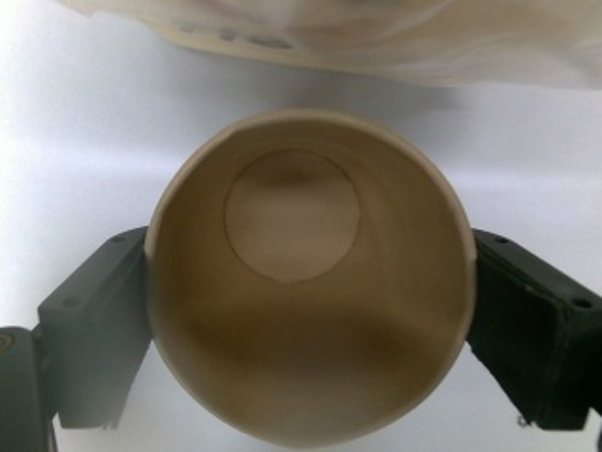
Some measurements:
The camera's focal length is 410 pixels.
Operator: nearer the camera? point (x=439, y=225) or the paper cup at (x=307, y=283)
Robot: In this photo, of point (x=439, y=225) and the paper cup at (x=307, y=283), the one closer to the camera is point (x=439, y=225).
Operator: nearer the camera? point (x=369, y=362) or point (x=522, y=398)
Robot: In this photo, of point (x=369, y=362) and point (x=522, y=398), the one closer to the camera is point (x=522, y=398).
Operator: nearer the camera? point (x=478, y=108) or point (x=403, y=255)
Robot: In this photo, of point (x=478, y=108) and point (x=403, y=255), the one closer to the camera is point (x=403, y=255).
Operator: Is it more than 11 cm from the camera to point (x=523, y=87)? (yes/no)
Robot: yes
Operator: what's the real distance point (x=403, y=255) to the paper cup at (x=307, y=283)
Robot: A straight line from point (x=403, y=255) to the paper cup at (x=307, y=283) would be 5.8 cm long.
